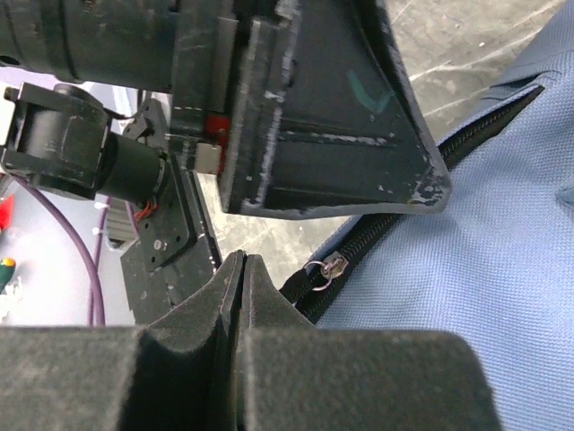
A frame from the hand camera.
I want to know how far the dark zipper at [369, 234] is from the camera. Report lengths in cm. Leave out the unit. 17.6
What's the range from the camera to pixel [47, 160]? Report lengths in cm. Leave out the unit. 29.2
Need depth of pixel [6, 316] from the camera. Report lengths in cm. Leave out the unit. 59.0
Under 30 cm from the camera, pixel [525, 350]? yes
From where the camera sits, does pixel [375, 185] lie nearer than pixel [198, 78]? no
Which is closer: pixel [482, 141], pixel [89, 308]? pixel [482, 141]
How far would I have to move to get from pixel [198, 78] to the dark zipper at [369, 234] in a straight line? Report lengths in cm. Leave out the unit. 10.3
